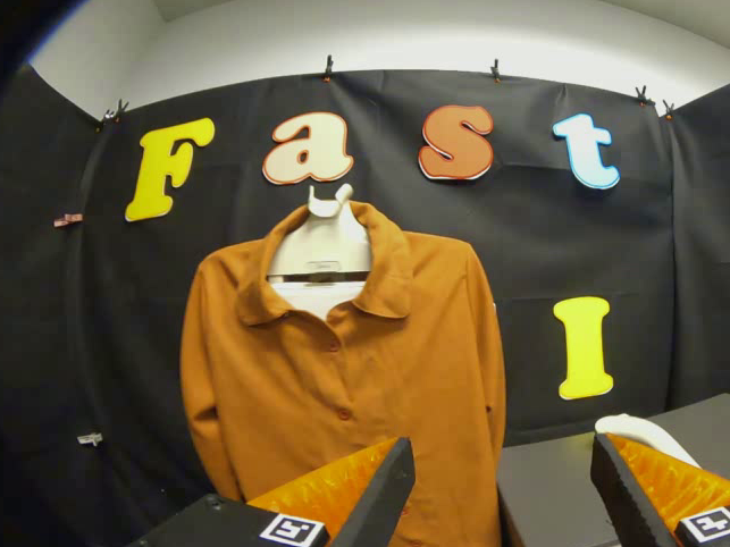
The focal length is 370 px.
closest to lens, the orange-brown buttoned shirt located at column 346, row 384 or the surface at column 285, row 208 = orange-brown buttoned shirt located at column 346, row 384
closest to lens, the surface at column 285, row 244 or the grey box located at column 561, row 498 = grey box located at column 561, row 498
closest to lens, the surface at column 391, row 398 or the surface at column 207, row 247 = surface at column 391, row 398
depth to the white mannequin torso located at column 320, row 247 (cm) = 49.6
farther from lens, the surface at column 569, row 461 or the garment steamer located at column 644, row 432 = surface at column 569, row 461
